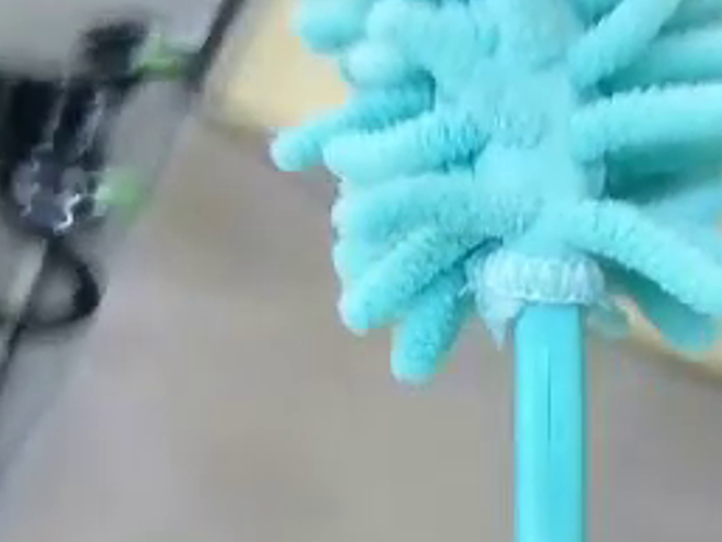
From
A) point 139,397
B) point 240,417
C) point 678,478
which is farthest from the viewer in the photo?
point 139,397

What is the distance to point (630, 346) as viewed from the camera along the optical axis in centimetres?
65.4

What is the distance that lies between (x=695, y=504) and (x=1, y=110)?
538 millimetres

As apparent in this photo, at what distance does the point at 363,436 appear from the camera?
0.738 metres

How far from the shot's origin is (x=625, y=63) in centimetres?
12.7

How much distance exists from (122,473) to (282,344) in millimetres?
191

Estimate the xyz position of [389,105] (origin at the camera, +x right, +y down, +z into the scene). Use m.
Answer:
(0.003, -0.022, 0.136)

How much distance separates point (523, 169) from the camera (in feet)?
0.408

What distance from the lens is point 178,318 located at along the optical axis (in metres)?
0.871

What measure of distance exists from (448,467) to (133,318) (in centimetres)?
34.8

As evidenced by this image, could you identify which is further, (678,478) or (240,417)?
(240,417)

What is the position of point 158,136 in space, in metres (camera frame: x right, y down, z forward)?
(-0.191, -0.129, 0.947)

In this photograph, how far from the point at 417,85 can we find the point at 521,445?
4.9 centimetres

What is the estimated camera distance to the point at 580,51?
126 mm

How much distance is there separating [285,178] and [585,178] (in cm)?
74.0

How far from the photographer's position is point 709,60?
0.128 m

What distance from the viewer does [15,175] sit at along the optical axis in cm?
69.1

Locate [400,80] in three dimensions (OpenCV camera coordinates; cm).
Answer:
(0.5, -2.6, 13.4)

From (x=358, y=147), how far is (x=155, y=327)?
30.43 inches

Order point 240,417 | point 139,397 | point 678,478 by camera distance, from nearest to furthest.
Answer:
point 678,478
point 240,417
point 139,397

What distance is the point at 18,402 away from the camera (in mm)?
2320

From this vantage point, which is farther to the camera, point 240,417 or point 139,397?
point 139,397
